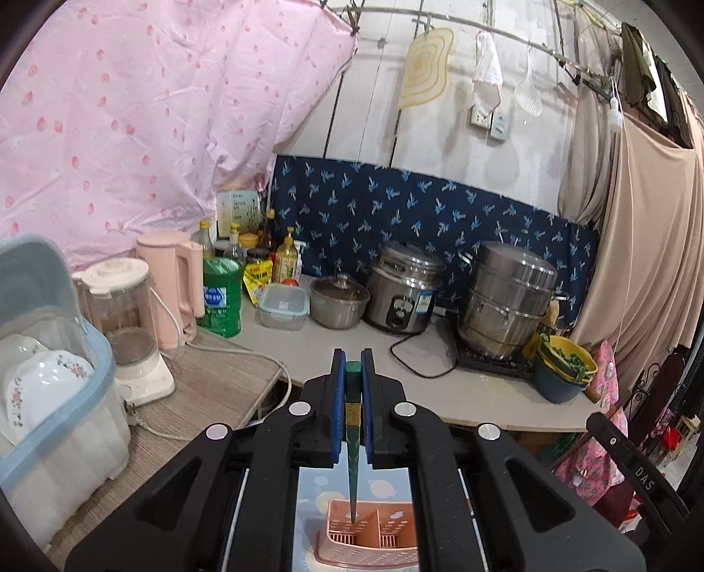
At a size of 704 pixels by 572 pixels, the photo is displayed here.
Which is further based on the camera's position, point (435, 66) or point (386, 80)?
point (386, 80)

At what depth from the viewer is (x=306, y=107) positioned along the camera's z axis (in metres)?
0.933

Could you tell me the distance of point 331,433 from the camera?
6.7 cm

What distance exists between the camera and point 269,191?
1073 millimetres

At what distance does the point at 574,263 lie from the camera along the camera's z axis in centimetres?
83.6

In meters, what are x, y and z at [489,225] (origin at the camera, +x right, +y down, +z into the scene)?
(0.526, -0.233, 0.937)

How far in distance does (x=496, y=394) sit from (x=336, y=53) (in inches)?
53.75

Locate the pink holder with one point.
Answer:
(374, 539)

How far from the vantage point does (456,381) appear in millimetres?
673

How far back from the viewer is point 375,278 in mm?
844

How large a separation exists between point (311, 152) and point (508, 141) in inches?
34.38

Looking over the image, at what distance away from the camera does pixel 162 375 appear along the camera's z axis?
39.5cm

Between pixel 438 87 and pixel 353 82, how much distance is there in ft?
1.511

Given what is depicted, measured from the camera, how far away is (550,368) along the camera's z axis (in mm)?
616

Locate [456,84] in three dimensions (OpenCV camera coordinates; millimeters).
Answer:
(448, -873, 872)

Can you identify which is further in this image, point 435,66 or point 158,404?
point 435,66

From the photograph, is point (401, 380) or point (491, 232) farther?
point (491, 232)

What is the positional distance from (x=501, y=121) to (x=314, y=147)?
0.827 meters
